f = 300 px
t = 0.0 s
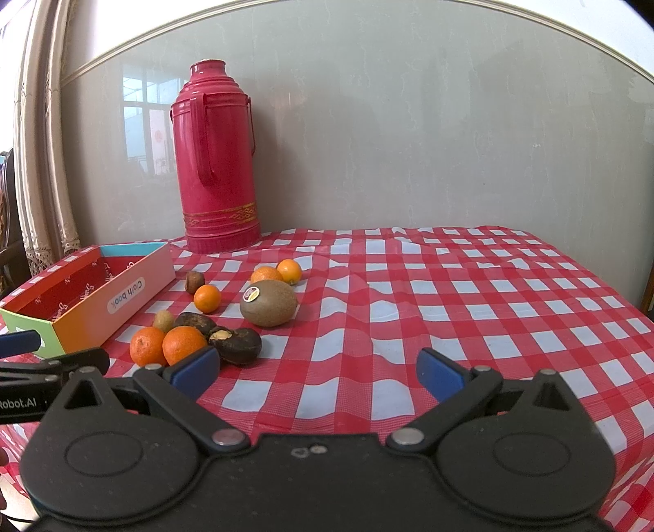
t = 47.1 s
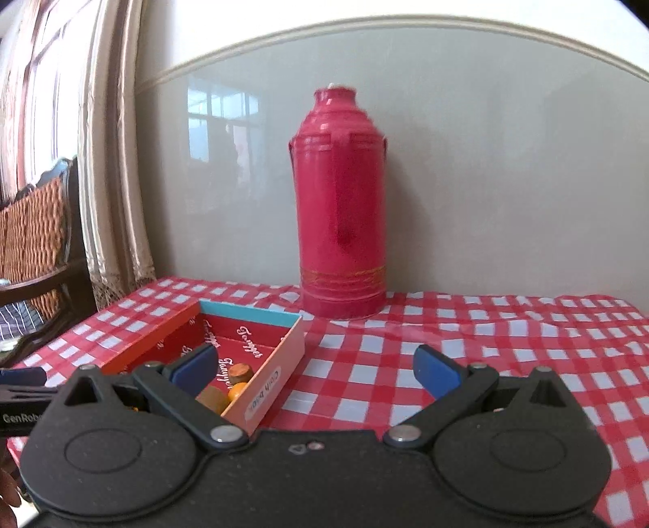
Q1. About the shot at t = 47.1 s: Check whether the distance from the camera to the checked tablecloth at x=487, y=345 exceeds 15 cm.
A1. Yes.

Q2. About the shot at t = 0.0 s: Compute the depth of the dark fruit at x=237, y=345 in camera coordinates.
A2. From the lens, the dark fruit at x=237, y=345 is about 23.3 cm away.

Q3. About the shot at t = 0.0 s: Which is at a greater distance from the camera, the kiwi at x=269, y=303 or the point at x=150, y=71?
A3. Of the kiwi at x=269, y=303 and the point at x=150, y=71, the more remote from the camera is the point at x=150, y=71.

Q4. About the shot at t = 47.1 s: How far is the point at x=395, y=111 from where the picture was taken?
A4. The photo places the point at x=395, y=111 at a depth of 47.8 cm.

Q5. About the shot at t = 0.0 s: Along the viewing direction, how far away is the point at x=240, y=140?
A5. Along the camera's viewing axis, the point at x=240, y=140 is 47.7 cm out.

